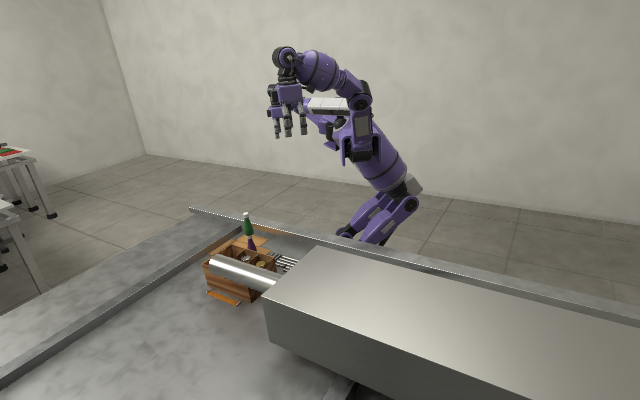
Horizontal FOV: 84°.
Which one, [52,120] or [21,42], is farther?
[52,120]

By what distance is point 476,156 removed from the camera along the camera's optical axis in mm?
3325

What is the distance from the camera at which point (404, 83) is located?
3.412 m

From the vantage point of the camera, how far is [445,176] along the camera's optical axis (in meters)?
3.558

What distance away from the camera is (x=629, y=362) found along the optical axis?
0.653 metres

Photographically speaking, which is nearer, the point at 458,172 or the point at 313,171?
the point at 458,172

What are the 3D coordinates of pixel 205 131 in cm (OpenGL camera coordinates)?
(-167.1, 100.0, -520.9)

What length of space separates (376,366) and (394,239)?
226.8cm

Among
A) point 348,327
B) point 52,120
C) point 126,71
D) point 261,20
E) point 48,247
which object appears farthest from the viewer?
point 126,71

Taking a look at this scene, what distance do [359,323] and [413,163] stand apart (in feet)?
10.124

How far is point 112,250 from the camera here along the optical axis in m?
3.239

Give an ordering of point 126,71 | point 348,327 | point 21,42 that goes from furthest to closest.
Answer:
point 126,71 → point 21,42 → point 348,327

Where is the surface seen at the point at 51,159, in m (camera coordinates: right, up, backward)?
(-3.816, 0.576, -5.071)

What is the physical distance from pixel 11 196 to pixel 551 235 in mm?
5946

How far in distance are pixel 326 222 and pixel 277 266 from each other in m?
1.975

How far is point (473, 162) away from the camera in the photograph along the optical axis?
3.360 meters

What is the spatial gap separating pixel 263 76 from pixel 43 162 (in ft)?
11.199

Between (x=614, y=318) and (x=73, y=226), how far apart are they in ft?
14.511

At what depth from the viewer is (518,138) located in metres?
3.080

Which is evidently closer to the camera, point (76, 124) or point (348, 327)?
point (348, 327)

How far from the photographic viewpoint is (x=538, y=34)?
272.9 cm

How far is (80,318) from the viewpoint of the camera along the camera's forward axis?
1178 mm

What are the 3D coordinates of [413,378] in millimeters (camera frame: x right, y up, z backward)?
(193, -369, -738)
